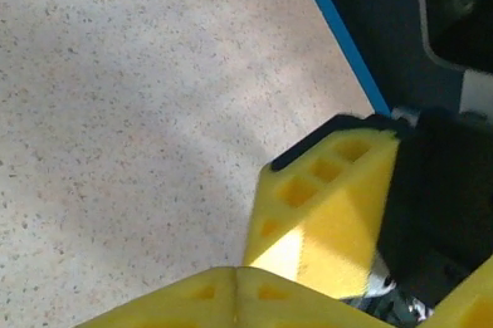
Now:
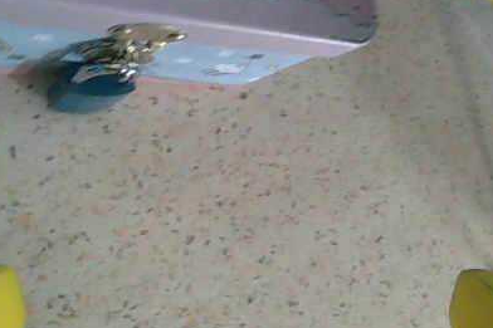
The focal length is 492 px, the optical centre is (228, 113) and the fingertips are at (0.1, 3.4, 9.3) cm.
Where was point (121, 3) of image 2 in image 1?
out of view
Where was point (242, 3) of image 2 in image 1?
out of view
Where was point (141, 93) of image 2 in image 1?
out of view
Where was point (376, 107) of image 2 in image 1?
[85, 242]
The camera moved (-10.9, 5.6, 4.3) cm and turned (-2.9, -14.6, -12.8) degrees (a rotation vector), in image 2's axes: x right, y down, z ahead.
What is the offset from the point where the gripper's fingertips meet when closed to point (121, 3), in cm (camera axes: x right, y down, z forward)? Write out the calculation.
In image 1: out of view, so can't triangulate
Depth by eye ≈ 12.0 cm
Right of the camera = (x - centre x) · depth / focal length = (121 - 228) · 12.0 / 492 = -2.6 cm
Down from the camera = (y - centre y) · depth / focal length = (3 - 113) · 12.0 / 492 = -2.7 cm
From the fingertips = (right, down, depth) - fingertips = (-2.6, -2.7, 12.0) - (0.1, 3.4, 9.3) = (-2.7, -6.1, 2.7) cm
Between the fingers? no
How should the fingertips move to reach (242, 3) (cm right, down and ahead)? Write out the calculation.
In image 1: out of view, so can't triangulate
Depth by eye ≈ 14.2 cm
Right of the camera = (x - centre x) · depth / focal length = (242 - 228) · 14.2 / 492 = 0.4 cm
Down from the camera = (y - centre y) · depth / focal length = (3 - 113) · 14.2 / 492 = -3.2 cm
From the fingertips = (right, down, depth) - fingertips = (0.4, -3.2, 14.2) - (0.1, 3.4, 9.3) = (0.3, -6.6, 4.9) cm
Between the fingers? no
